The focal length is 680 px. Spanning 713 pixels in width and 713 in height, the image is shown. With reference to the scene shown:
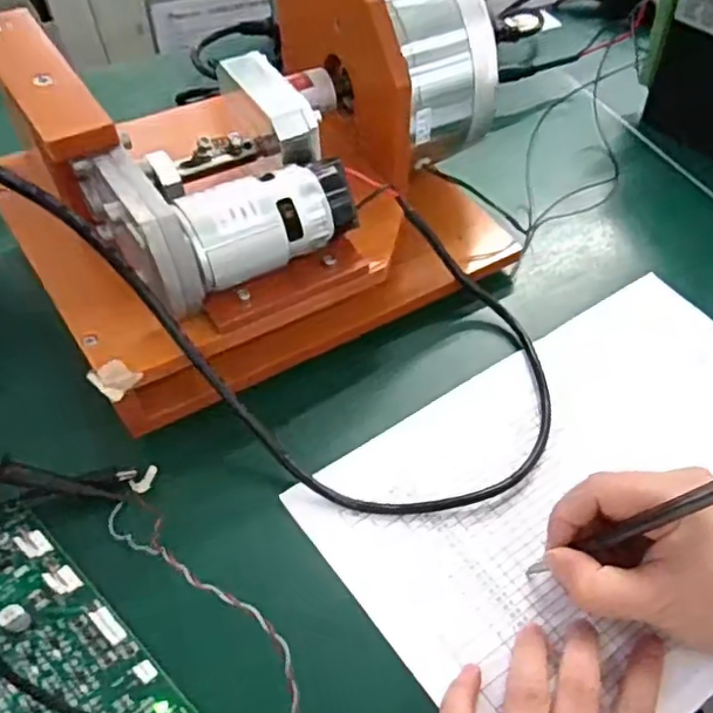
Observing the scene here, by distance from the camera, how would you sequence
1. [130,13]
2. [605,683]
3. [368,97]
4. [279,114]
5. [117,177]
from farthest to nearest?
[130,13], [368,97], [279,114], [117,177], [605,683]

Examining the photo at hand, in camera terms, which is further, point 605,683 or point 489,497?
point 489,497

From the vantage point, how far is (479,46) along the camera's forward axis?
0.416 meters

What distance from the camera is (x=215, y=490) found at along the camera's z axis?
1.161 ft

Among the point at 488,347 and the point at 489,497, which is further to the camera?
the point at 488,347

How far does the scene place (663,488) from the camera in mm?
269

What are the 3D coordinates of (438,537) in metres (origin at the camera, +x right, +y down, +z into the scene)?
(0.042, 0.095, 0.337)

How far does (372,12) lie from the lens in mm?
381

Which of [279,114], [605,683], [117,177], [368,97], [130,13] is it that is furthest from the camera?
[130,13]

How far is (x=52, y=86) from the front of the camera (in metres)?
0.358

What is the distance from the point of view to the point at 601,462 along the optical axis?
1.193 ft

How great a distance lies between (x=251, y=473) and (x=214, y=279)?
0.100 metres

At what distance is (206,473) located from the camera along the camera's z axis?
1.183 feet

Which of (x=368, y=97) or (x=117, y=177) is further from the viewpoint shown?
(x=368, y=97)

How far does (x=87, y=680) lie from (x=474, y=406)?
0.792 feet

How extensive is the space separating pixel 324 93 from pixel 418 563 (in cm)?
27.6

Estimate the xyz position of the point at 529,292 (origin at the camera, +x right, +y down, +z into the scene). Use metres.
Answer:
(0.118, -0.041, 0.456)

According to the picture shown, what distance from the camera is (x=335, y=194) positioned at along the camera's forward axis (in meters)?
0.360

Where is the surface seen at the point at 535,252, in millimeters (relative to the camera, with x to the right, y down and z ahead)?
(129, -71, 484)

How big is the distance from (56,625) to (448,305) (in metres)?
0.284

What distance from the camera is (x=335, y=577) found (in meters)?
0.322

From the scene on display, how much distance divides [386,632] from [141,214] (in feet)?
0.704

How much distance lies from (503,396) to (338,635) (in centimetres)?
17.3
